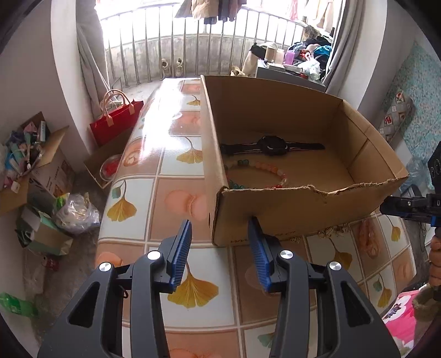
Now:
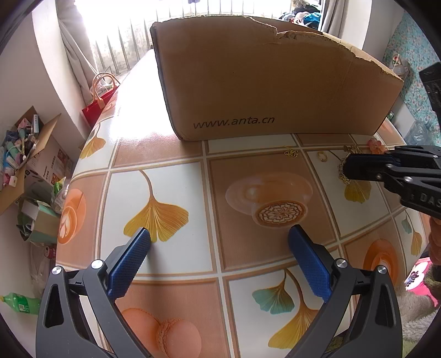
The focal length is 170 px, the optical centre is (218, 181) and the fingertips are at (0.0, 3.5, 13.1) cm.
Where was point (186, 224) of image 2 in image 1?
[216, 296]
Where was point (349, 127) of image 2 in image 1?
[349, 218]
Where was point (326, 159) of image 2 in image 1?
[323, 236]
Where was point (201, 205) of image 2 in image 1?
[227, 284]
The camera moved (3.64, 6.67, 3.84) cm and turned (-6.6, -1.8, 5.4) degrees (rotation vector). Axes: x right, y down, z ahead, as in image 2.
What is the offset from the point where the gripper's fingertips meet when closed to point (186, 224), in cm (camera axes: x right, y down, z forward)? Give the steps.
Same point in image 1: (216, 296)
Lens distortion: too large to triangulate
Estimated depth ≈ 11.8 cm
Right of the camera = (x - centre x) × depth / focal length = (186 - 218) × 11.8 / 170 = -2.2 cm
Down from the camera = (y - centre y) × depth / focal length = (224 - 181) × 11.8 / 170 = 3.0 cm
Offset = (right, down, depth) - fingertips = (-2.2, 3.0, 11.8) - (0.0, 3.5, 13.1) = (-2.2, -0.5, -1.3) cm
Would the fingertips close on that exact spot? maybe
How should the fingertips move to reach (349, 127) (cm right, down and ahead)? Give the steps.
Same point in image 1: (349, 218)
Lens distortion: too large to triangulate
Estimated depth ≈ 16.2 cm
Right of the camera ≈ 16.9 cm
Down from the camera ≈ -7.0 cm
Offset = (right, down, depth) - fingertips = (16.9, -7.0, 16.2) - (0.0, 3.5, 13.1) = (16.9, -10.5, 3.1) cm
Would the fingertips close on that exact spot? no
